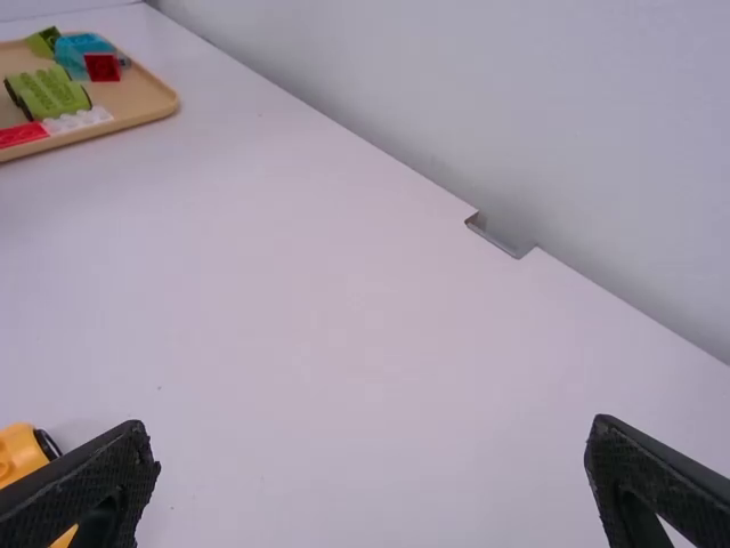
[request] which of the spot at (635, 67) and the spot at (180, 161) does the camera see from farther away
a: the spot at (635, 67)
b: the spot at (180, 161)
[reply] b
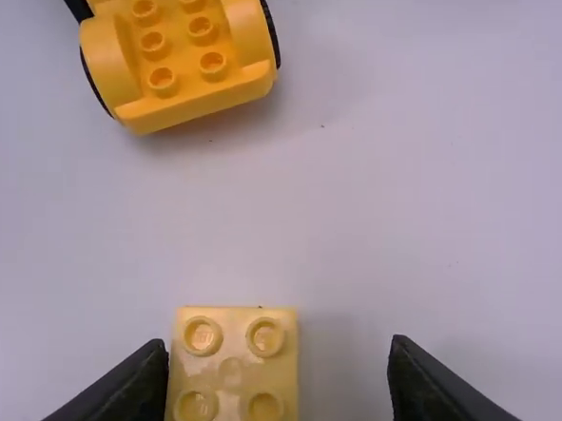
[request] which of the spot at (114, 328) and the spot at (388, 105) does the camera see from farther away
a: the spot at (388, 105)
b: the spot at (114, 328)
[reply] a
